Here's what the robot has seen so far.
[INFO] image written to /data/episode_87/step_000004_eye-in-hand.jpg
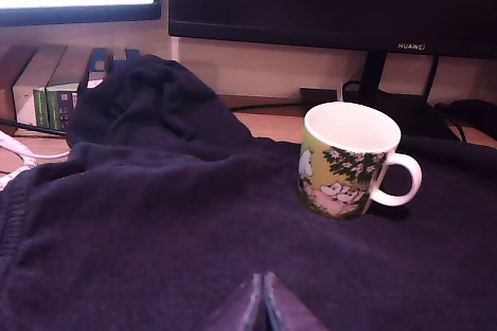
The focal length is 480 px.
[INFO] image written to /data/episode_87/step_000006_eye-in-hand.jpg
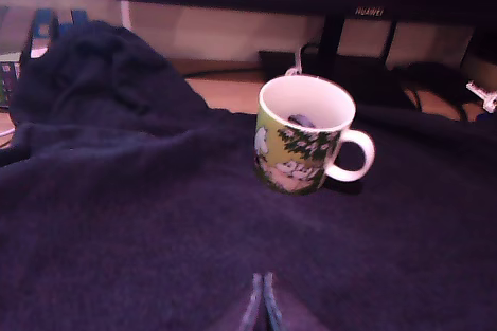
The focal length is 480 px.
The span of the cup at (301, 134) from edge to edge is 4.4 inches.
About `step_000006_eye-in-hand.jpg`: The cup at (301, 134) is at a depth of 15.1 inches.
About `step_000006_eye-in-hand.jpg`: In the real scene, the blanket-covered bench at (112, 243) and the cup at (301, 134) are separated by 6.6 inches, point to point.
